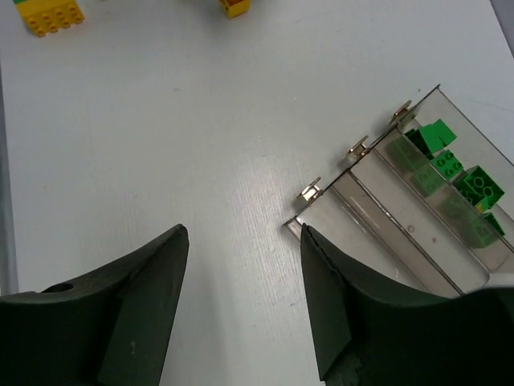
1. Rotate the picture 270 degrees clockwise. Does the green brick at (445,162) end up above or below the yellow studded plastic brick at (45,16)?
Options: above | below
above
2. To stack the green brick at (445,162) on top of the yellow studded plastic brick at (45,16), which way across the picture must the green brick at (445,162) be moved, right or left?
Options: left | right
left
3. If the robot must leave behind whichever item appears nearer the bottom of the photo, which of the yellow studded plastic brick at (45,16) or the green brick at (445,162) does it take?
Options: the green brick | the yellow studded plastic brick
the yellow studded plastic brick
